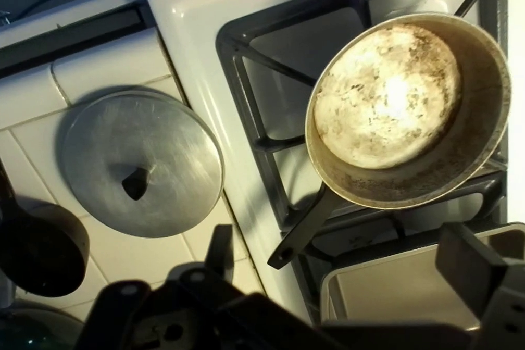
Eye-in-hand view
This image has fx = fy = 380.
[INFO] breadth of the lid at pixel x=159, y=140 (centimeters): 15.5
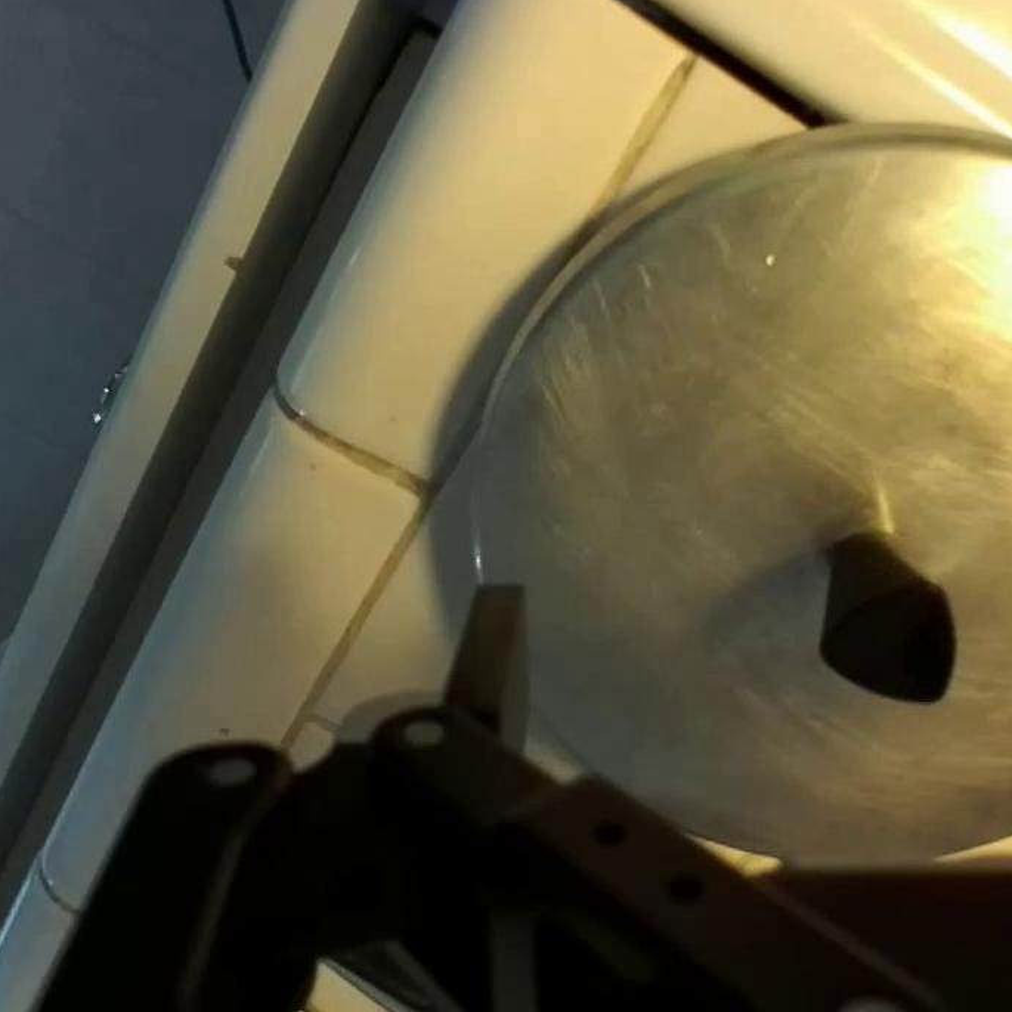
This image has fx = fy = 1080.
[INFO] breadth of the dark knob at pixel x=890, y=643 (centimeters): 2.1
